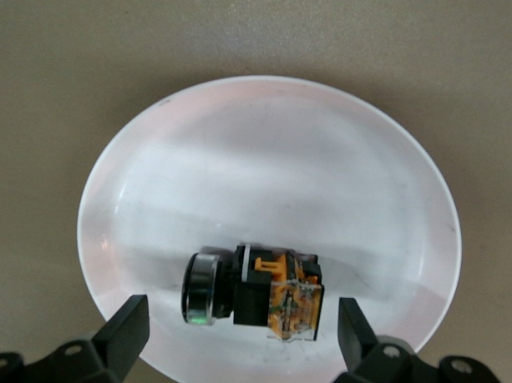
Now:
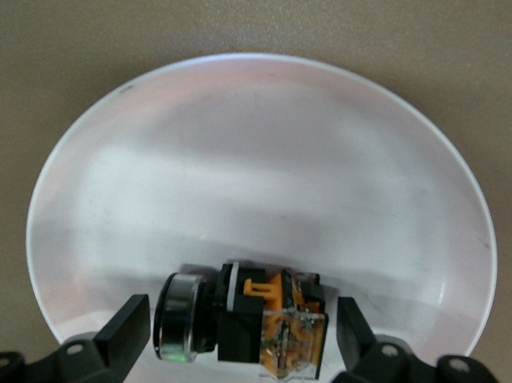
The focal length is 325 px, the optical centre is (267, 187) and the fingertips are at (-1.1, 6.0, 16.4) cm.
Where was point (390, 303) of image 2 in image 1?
[377, 280]
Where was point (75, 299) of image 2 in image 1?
[112, 275]
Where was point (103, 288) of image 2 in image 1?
[135, 266]
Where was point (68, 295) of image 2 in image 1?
[107, 271]
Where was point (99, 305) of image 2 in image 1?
[131, 280]
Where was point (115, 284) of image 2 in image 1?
[145, 263]
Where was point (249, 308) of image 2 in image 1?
[260, 279]
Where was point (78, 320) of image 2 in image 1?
[113, 292]
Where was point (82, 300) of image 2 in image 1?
[117, 276]
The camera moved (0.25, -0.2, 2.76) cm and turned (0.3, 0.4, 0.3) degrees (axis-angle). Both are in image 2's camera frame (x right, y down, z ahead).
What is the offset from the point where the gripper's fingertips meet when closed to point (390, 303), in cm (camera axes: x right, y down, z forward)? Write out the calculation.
Same point in image 1: (377, 280)
Lens distortion: small
Corrected for the turn = (377, 280) rotated by (-0.3, -0.4, -0.3) degrees = (375, 281)
Disparity in y = 281 - 303 = -22 px
Pixels from centre = 281 - 187 = 94 px
Depth = (focal length × move down - pixels from centre × move ahead) / disparity = (325 × (-0.2) - 94 × 2.76) / (-22) = (-65 - 259.44) / (-22) = -324.44 / (-22) = 14.7 cm
Right of the camera = (x - centre x) × depth / focal length = (390 - 267) × 14.7 / 325 = 5.6 cm
Down from the camera = (y - centre y) × depth / focal length = (303 - 187) × 14.7 / 325 = 5.2 cm
From the fingertips = (right, down, depth) - fingertips = (5.6, 5.2, 14.7) - (-1.1, 6.0, 16.4) = (6.7, -0.8, -1.7) cm
Between the fingers? no
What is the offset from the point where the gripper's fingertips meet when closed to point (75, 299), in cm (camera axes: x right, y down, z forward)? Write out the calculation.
Same point in image 1: (112, 275)
Lens distortion: small
Corrected for the turn = (112, 275) rotated by (-0.3, -0.4, -0.3) degrees = (109, 278)
Disparity in x = 109 - 75 = 34 px
Pixels from centre = 109 - 267 = -158 px
Depth = (focal length × move right - pixels from centre × move ahead) / disparity = (325 × 0.25 - (-158) × 2.76) / 34 = (81.25 - (-436.08)) / 34 = 517.33 / 34 = 15.2 cm
Right of the camera = (x - centre x) × depth / focal length = (75 - 267) × 15.2 / 325 = -9.0 cm
Down from the camera = (y - centre y) × depth / focal length = (299 - 187) × 15.2 / 325 = 5.2 cm
From the fingertips = (right, down, depth) - fingertips = (-9.0, 5.2, 15.2) - (-1.1, 6.0, 16.4) = (-7.9, -0.8, -1.2) cm
Between the fingers? no
